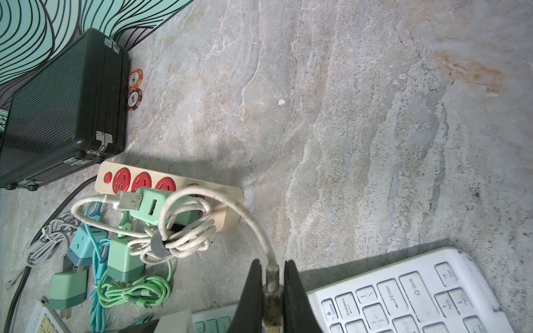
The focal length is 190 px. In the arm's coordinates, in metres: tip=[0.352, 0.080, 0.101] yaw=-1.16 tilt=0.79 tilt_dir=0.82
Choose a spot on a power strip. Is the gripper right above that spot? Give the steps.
Power strip: pixel (227, 223)
Going straight down, the gripper lands at: (309, 244)
Offset right in the picture ≈ -0.081 m
Offset up in the picture ≈ 0.018 m
Picture right, in the arm's axes = (cos(yaw), sin(yaw)) = (cos(-1.16), sin(-1.16)) = (0.399, -0.917)
Picture up, in the arm's axes = (-sin(yaw), cos(yaw)) = (0.917, 0.399)
Move = offset right × picture right + offset up × picture up = -0.081 × (0.399, -0.917) + 0.018 × (0.917, 0.399) = (-0.016, 0.081) m
New position = tip + move = (0.352, 0.080) + (-0.016, 0.081) = (0.336, 0.161) m
Length of the move = √((-0.016)² + 0.081²) = 0.083 m
Lined up (within 0.02 m)? 0.083 ≥ 0.02, so no
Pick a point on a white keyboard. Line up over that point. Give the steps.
White keyboard: pixel (403, 294)
Going straight down, the gripper lands at: (309, 244)
Offset right in the picture ≈ 0.074 m
Offset up in the picture ≈ -0.029 m
Picture right, in the arm's axes = (cos(yaw), sin(yaw)) = (cos(-1.16), sin(-1.16)) = (0.399, -0.917)
Picture up, in the arm's axes = (-sin(yaw), cos(yaw)) = (0.917, 0.399)
Move = offset right × picture right + offset up × picture up = 0.074 × (0.399, -0.917) + (-0.029) × (0.917, 0.399) = (0.003, -0.079) m
New position = tip + move = (0.352, 0.080) + (0.003, -0.079) = (0.355, 0.001) m
Length of the move = √(0.003² + (-0.079)²) = 0.079 m
Lined up before moving (within 0.02 m)? 0.079 ≥ 0.02, so no
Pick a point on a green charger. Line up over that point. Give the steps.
Green charger: pixel (149, 207)
Going straight down, the gripper lands at: (309, 244)
Offset right in the picture ≈ -0.121 m
Offset up in the picture ≈ 0.031 m
Picture right, in the arm's axes = (cos(yaw), sin(yaw)) = (cos(-1.16), sin(-1.16)) = (0.399, -0.917)
Picture up, in the arm's axes = (-sin(yaw), cos(yaw)) = (0.917, 0.399)
Move = offset right × picture right + offset up × picture up = -0.121 × (0.399, -0.917) + 0.031 × (0.917, 0.399) = (-0.020, 0.123) m
New position = tip + move = (0.352, 0.080) + (-0.020, 0.123) = (0.332, 0.203) m
Length of the move = √((-0.020)² + 0.123²) = 0.125 m
Lined up before moving (within 0.02 m)? 0.125 ≥ 0.02, so no
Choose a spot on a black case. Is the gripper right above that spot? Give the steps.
Black case: pixel (57, 115)
Going straight down, the gripper lands at: (309, 244)
Offset right in the picture ≈ -0.393 m
Offset up in the picture ≈ 0.171 m
Picture right, in the arm's axes = (cos(yaw), sin(yaw)) = (cos(-1.16), sin(-1.16)) = (0.399, -0.917)
Picture up, in the arm's axes = (-sin(yaw), cos(yaw)) = (0.917, 0.399)
Move = offset right × picture right + offset up × picture up = -0.393 × (0.399, -0.917) + 0.171 × (0.917, 0.399) = (0.000, 0.429) m
New position = tip + move = (0.352, 0.080) + (0.000, 0.429) = (0.352, 0.509) m
Length of the move = √(0.000² + 0.429²) = 0.429 m
Lined up (within 0.02 m)? 0.429 ≥ 0.02, so no
